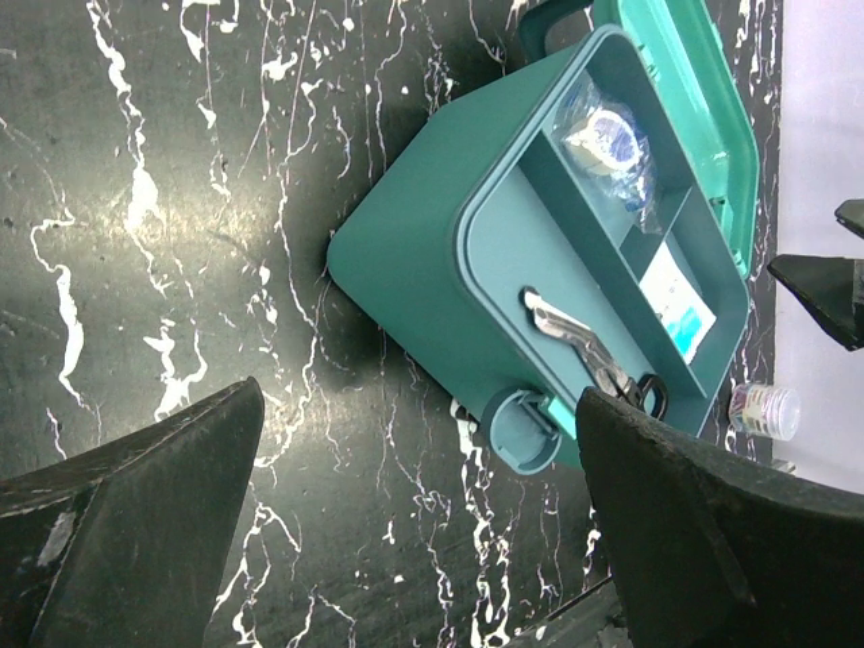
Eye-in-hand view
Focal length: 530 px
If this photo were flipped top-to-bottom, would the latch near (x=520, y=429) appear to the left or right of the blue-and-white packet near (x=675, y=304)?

left

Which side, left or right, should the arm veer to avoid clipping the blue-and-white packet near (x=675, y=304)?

left

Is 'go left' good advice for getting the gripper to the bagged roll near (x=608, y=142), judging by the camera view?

no

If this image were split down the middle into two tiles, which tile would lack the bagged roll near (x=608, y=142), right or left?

left

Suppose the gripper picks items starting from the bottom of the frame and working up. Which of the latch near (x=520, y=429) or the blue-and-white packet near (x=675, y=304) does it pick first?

the latch

